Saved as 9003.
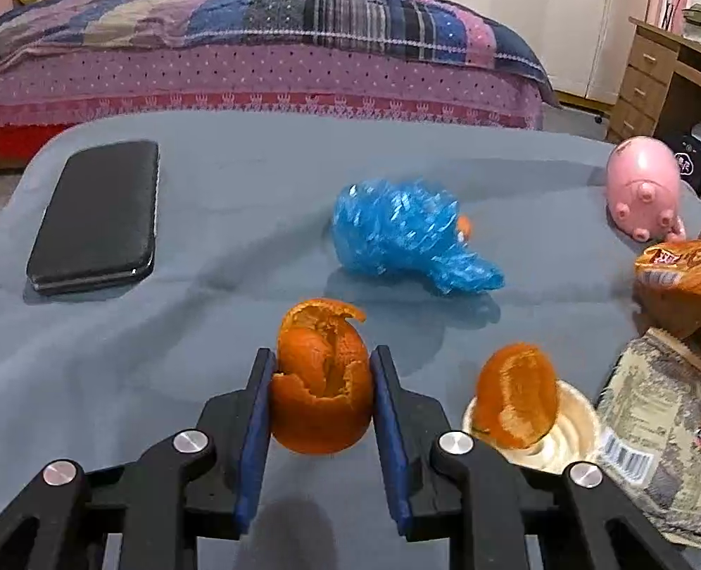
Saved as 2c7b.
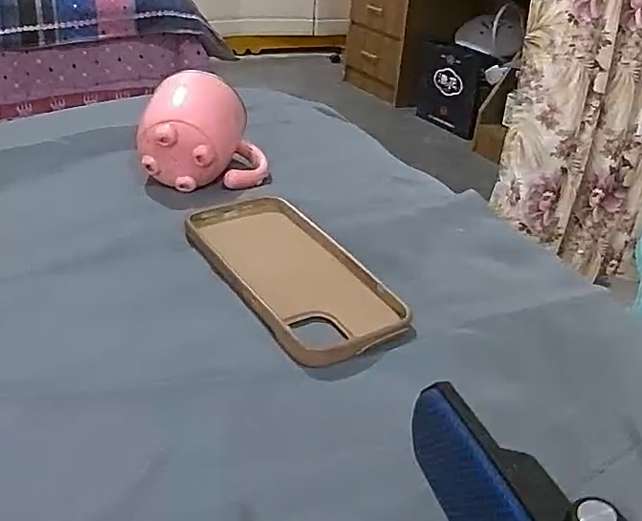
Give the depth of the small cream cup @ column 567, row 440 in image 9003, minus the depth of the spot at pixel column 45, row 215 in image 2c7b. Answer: -207 millimeters
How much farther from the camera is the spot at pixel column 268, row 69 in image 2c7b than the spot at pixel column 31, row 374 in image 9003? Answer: 2443 millimeters
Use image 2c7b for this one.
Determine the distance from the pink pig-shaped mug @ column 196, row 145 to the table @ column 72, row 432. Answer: 235 millimeters
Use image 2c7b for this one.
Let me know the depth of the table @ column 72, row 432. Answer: 230 millimeters
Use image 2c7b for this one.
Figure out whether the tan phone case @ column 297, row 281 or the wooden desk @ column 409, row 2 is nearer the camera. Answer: the tan phone case
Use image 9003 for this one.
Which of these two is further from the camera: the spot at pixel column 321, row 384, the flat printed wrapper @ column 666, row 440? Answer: the flat printed wrapper @ column 666, row 440
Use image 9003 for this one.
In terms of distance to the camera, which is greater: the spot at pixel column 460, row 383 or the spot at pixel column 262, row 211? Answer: the spot at pixel column 262, row 211
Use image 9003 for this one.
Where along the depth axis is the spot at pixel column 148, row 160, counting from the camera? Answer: 293 millimeters
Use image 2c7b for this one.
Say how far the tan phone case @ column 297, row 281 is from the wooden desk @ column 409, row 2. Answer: 2072 millimeters
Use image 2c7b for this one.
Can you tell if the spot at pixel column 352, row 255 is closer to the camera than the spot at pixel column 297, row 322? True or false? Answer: false
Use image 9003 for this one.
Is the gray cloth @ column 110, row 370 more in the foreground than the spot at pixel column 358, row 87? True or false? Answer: true
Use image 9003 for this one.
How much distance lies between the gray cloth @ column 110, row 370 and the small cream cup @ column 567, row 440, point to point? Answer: 206 millimeters
